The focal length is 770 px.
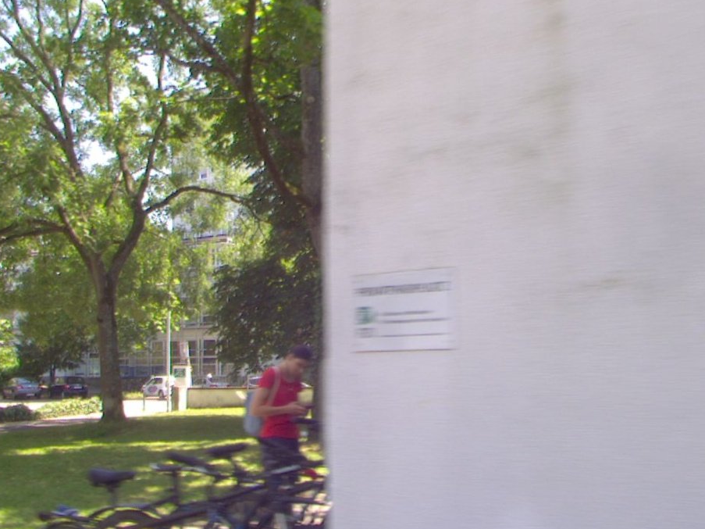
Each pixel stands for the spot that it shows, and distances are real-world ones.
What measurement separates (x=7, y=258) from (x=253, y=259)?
803 cm

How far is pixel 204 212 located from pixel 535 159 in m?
23.3

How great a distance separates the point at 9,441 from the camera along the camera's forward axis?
1538 centimetres

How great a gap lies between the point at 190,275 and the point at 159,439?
10765mm

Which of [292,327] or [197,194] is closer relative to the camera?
[292,327]

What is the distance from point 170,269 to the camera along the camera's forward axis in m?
24.9

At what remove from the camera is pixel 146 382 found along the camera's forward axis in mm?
57920

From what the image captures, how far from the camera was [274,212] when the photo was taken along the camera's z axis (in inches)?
828

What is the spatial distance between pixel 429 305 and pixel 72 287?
20.5 meters

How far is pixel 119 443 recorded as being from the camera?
14145 millimetres

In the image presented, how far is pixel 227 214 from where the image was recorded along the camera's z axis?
79.6 ft

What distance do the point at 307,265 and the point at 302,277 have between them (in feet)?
1.23

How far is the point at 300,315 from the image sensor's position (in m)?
18.3

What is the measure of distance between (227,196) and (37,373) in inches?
1654

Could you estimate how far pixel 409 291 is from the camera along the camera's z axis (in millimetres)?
2822

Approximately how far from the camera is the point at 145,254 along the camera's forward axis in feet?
80.6

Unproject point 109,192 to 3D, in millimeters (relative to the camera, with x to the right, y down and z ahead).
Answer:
(-7502, -2080, 23876)

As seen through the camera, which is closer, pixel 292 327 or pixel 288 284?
pixel 292 327

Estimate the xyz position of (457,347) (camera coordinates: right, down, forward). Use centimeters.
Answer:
(37, 29, 272)

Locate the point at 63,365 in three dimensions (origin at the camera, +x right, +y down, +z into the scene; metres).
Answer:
(-21.71, 7.28, 56.74)
